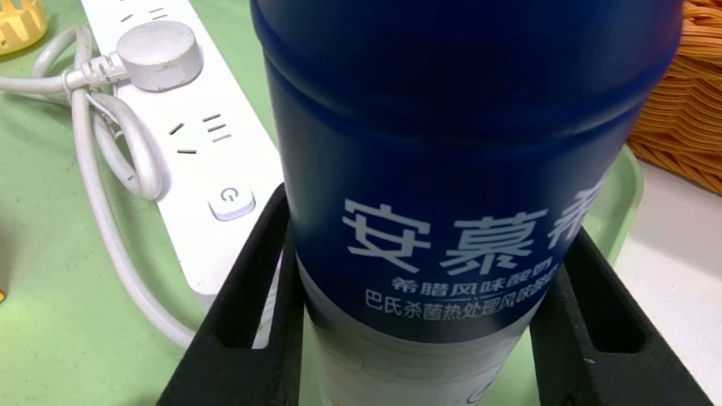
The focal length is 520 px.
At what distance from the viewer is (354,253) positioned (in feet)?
0.27

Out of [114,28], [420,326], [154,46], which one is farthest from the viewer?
[114,28]

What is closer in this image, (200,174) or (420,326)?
(420,326)

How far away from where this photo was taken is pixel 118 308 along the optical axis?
191 millimetres

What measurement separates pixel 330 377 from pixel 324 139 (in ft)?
0.27

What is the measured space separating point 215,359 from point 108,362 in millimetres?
114

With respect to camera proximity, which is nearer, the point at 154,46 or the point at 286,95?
the point at 286,95

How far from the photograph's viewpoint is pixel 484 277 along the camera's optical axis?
8.1cm

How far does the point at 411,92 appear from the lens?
57 millimetres

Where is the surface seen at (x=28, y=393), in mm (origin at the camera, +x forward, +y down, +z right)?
(171, 64, -112)

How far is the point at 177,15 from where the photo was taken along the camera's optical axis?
25.3cm

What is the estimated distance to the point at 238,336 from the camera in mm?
97

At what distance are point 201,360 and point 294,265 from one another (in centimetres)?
3.2

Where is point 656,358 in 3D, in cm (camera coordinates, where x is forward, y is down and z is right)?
(8.6, 2.7, 5.0)

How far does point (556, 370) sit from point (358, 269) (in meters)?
0.05

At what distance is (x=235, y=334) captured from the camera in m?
0.10

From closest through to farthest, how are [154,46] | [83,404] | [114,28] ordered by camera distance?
1. [83,404]
2. [154,46]
3. [114,28]

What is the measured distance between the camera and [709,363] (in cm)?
18.4

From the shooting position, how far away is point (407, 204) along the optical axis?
0.07 meters

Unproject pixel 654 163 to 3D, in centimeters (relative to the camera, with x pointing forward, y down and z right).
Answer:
(23.8, -1.9, 13.7)

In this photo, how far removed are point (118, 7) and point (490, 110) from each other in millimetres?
256

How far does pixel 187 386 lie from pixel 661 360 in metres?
0.08
